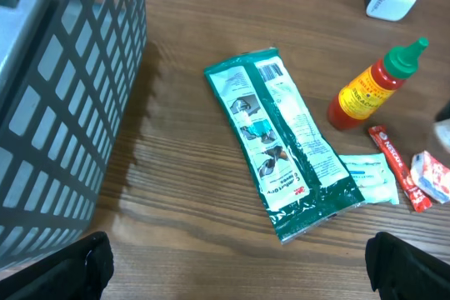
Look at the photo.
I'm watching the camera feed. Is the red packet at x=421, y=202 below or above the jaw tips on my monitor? above
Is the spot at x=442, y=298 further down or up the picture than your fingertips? down
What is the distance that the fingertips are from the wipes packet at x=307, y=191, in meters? 0.294
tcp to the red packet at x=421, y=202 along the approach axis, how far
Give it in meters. 0.277
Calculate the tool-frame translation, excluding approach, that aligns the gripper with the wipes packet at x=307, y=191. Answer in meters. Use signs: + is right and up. (0.089, -0.143)
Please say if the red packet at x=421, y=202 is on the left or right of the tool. right
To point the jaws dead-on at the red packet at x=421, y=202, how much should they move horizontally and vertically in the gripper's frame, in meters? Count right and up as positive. (0.283, -0.191)
